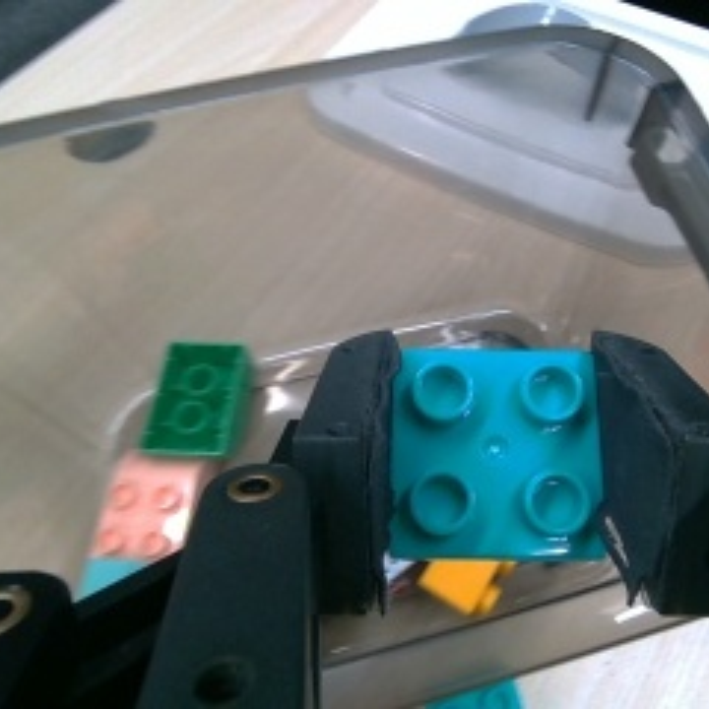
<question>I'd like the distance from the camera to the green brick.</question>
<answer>9.7 in.</answer>
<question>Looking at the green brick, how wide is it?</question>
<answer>1.3 in.</answer>
